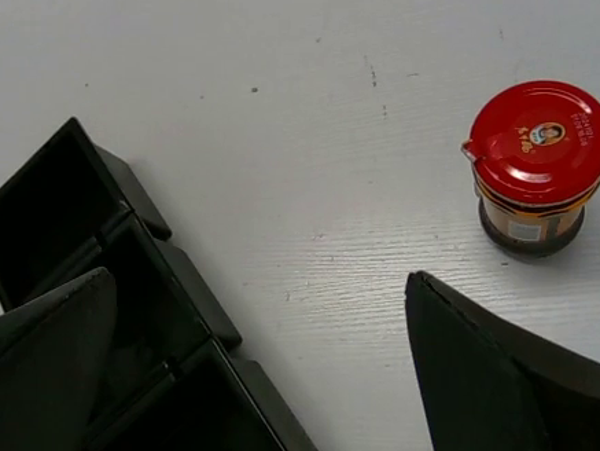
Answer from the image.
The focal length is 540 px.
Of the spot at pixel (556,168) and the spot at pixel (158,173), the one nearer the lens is the spot at pixel (556,168).
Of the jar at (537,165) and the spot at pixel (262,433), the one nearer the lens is the jar at (537,165).
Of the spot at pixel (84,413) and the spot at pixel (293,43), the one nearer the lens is the spot at pixel (84,413).
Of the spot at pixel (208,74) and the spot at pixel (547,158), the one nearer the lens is the spot at pixel (547,158).
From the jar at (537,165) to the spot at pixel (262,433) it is 22.2 centimetres.
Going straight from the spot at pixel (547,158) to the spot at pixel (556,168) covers 0.6 centimetres.
